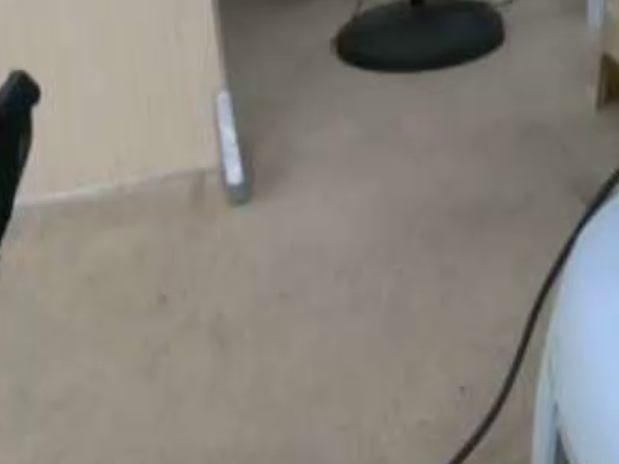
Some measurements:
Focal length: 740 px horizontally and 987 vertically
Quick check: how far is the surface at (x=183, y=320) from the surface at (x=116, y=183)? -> Looks like 38.9 cm.
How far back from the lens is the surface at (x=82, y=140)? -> Maybe 123.6 cm.
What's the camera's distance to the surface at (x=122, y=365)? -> Somewhere near 88.9 cm.
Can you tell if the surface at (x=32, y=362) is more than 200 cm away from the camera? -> nope
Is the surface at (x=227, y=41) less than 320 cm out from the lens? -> yep
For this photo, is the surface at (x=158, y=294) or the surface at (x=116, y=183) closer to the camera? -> The surface at (x=158, y=294) is nearer.
